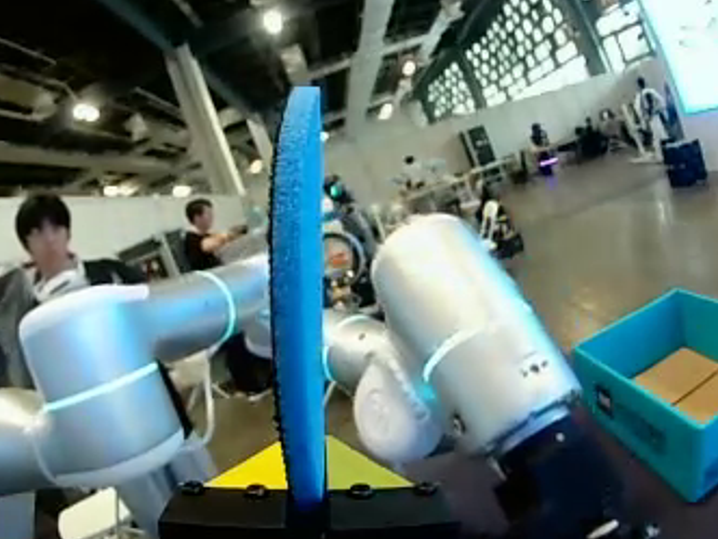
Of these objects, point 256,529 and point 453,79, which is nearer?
point 256,529

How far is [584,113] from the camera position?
272.98 inches

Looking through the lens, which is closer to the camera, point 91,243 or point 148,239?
point 91,243

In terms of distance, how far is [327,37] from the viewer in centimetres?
704.4

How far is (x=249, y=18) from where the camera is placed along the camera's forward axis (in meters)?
5.739

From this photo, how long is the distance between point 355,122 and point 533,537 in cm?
758.1

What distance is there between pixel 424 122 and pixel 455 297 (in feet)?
25.668

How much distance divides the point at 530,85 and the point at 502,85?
55.2cm

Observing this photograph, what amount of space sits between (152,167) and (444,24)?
567.7 cm

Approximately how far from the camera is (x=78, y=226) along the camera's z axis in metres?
4.096

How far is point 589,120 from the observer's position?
22.758ft

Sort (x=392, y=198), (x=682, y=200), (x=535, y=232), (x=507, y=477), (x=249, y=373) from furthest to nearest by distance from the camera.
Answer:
(x=392, y=198), (x=535, y=232), (x=682, y=200), (x=249, y=373), (x=507, y=477)

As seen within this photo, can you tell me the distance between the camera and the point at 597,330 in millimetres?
2619

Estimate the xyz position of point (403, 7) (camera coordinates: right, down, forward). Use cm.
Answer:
(86.0, -448.6, 691.4)

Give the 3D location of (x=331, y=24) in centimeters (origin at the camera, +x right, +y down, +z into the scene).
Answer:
(-36.5, -404.1, 677.2)

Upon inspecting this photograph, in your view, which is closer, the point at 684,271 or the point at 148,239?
the point at 684,271

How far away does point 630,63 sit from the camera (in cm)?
599.6

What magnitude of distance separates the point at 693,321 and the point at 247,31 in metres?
6.597

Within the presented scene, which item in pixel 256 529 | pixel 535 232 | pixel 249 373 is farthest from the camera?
pixel 535 232

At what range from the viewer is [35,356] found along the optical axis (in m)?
0.325

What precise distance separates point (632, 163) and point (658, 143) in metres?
0.748

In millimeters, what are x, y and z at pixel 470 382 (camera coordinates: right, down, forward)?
(75, 74, 292)

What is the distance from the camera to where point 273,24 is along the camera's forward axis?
595.8cm
